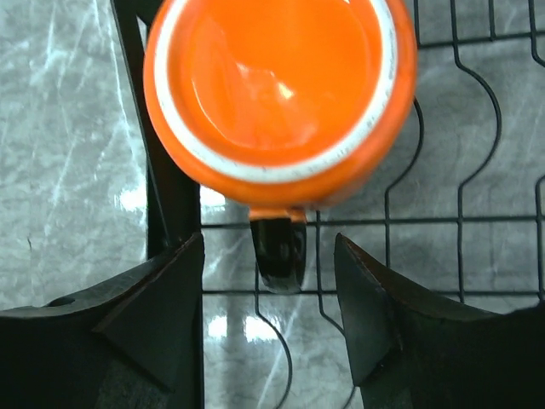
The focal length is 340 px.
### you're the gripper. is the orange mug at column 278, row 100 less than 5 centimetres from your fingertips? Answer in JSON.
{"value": false}

